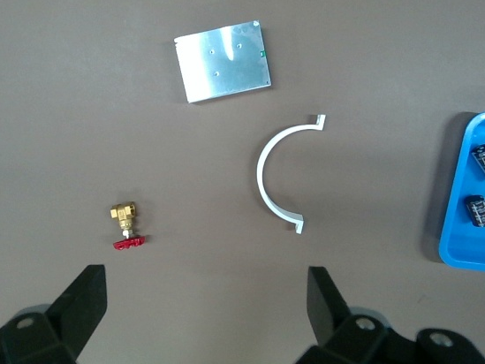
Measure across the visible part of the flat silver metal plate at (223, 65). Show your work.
Physical span ≈ 10.1 cm
Edges: (212, 29), (226, 95)
Span in the image = √((226 - 212)² + (95 - 29)²) = 67 px
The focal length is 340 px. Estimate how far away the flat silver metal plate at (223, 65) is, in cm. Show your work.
Depth = focal length × physical span / span in the image = 340 × 10.1 / 67 = 51.3 cm
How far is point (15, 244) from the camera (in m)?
0.601
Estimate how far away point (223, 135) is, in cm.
57.3
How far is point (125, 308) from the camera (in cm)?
61.8
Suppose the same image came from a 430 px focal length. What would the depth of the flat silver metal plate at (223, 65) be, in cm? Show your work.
Depth = focal length × physical span / span in the image = 430 × 10.1 / 67 = 64.8 cm
